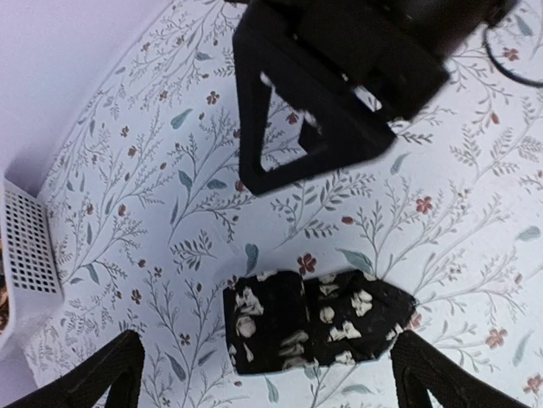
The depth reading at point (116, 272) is 0.31 m.
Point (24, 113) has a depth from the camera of 0.35 m.
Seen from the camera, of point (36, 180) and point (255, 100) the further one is point (36, 180).
